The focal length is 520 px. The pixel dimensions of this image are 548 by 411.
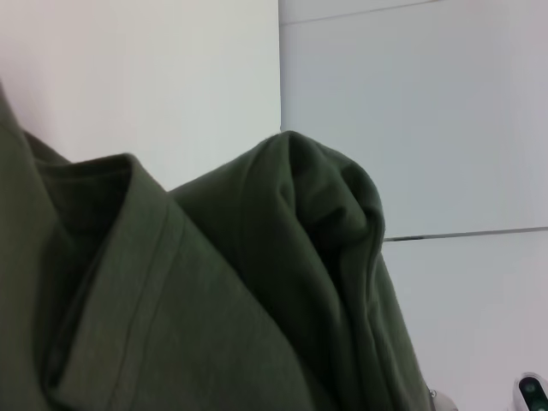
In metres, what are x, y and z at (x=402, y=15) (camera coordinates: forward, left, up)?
(0.832, -0.213, 0.306)

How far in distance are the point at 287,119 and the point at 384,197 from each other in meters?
0.20

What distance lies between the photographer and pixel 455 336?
0.72 meters

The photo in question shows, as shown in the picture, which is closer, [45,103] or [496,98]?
[45,103]

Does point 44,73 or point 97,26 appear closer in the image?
point 44,73

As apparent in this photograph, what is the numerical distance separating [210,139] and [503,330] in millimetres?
506

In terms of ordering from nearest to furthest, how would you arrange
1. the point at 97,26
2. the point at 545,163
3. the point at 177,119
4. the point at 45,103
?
the point at 45,103 → the point at 97,26 → the point at 177,119 → the point at 545,163

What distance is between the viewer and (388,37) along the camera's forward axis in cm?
83.1

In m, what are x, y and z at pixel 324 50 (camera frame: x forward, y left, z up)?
(0.853, -0.092, 0.258)

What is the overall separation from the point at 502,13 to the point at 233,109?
1.691 ft

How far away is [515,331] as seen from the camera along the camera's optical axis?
70.2cm

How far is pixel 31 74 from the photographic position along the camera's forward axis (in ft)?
0.67

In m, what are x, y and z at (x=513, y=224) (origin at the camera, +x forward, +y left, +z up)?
(0.729, -0.339, -0.022)

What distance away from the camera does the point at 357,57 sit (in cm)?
83.7

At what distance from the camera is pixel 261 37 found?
2.344ft

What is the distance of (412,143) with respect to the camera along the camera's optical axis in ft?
2.58

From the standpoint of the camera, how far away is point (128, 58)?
290 mm

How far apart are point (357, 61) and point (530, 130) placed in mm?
276

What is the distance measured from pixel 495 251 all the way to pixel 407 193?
0.471 feet

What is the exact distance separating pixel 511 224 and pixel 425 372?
236 millimetres

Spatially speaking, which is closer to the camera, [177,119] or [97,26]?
[97,26]

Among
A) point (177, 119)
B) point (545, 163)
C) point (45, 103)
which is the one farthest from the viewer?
point (545, 163)

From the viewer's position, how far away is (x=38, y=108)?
0.676 feet
